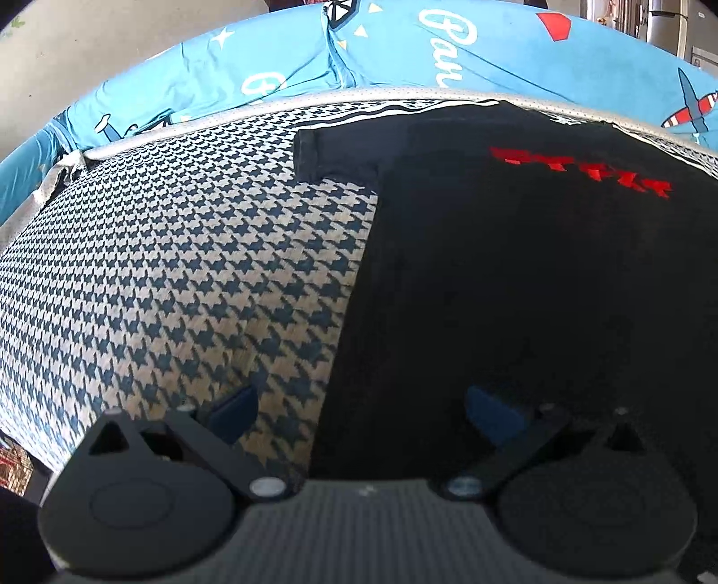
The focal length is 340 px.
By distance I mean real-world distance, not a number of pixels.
> Q: distance between point <440, 66> and point <373, 108>? Reply in plain English.
Straight-line distance, point <440, 66> to point <373, 108>: 0.144 m.
> Need depth of the houndstooth cover near <180, 270> from the camera. Reply in plain English. It may not be in the frame, in which case answer "unknown".
The camera's distance to the houndstooth cover near <180, 270> comes out to 0.244 m.
> Estimate the true distance between the blue printed sheet near <404, 50> and point <263, 205>. Reply in plain English. It may not be in the frame, in which case answer "unknown".
Between the blue printed sheet near <404, 50> and point <263, 205>, the distance is 0.342 m.
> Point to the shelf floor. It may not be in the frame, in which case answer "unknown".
unknown
> If you measured straight from point <267, 431> to the black T-shirt near <516, 279> with a ruler, what would you get? Reply in plain English. It may not be in the frame, in which case answer "unknown".
Between point <267, 431> and the black T-shirt near <516, 279>, the distance is 0.169 m.
> Depth reading at point <118, 158>? Reply in plain English.
The depth of point <118, 158> is 0.477 m.
